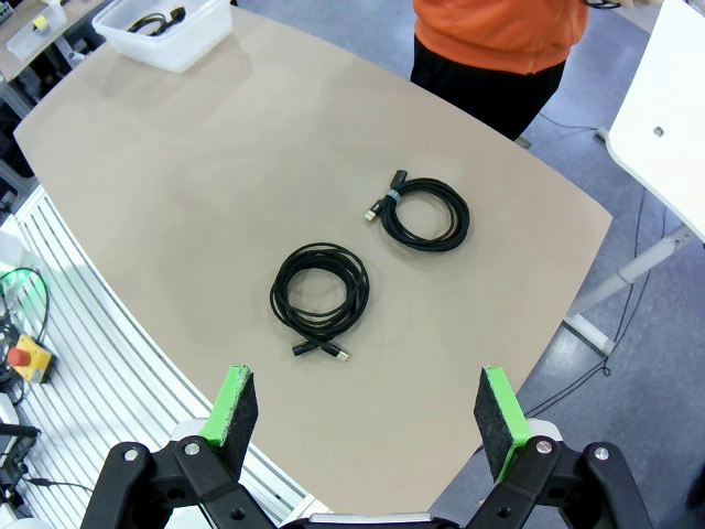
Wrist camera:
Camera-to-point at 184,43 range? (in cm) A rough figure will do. 63 cm
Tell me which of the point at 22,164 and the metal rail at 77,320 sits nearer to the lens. the metal rail at 77,320
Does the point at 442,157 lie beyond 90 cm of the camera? no
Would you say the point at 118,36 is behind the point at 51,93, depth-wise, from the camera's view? no
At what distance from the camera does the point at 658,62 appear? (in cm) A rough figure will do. 71 cm
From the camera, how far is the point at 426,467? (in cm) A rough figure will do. 45 cm
